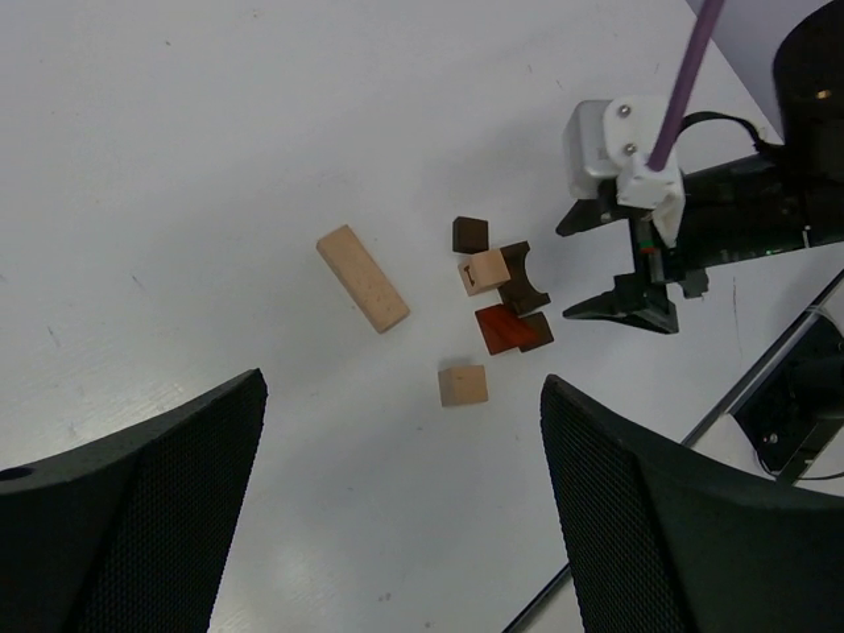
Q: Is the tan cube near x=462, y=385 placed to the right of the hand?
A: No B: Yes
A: B: Yes
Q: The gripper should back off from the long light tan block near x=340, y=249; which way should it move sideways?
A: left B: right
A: B: right
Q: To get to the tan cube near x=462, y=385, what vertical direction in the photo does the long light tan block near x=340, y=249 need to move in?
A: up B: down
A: B: down
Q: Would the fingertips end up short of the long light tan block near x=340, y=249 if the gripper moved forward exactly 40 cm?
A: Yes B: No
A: B: No
